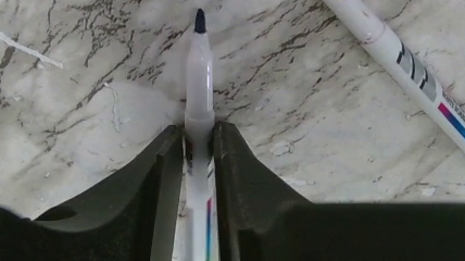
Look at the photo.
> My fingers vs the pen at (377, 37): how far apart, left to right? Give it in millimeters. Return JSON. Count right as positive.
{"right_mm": 56}
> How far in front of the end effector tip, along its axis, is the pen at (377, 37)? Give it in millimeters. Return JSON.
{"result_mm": 10}
